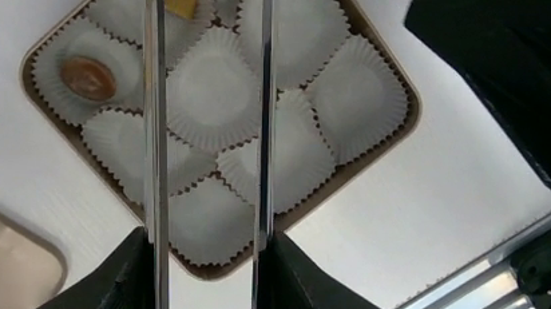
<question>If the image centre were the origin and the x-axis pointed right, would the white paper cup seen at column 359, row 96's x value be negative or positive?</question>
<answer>positive</answer>
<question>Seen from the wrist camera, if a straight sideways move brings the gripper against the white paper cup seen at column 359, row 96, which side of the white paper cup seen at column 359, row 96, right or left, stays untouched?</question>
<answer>right</answer>
